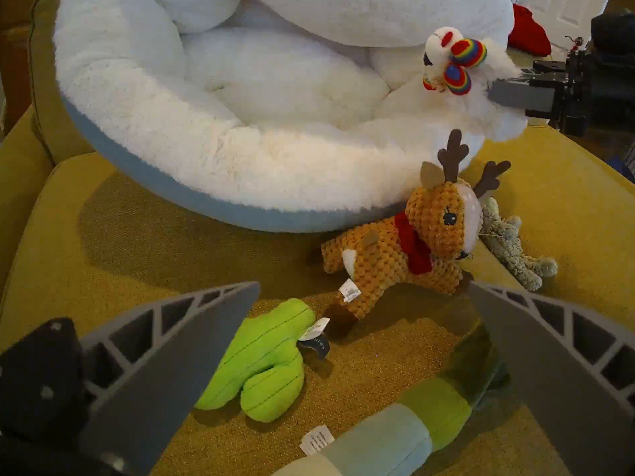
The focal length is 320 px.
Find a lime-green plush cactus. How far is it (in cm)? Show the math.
Pixel: (261, 363)
Edge pixels: (242, 408), (302, 301)
Size in the image = √((302 − 242)² + (408 − 301)²) = 123 px
True size ≈ 8.6 cm
Depth = focal length × true size / size in the image = 320 × 8.6 / 123 = 22.4 cm
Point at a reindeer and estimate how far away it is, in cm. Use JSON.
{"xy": [415, 247], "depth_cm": 27.9}
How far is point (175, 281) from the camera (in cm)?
27.7
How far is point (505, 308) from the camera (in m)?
0.088
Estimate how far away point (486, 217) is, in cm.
45.1
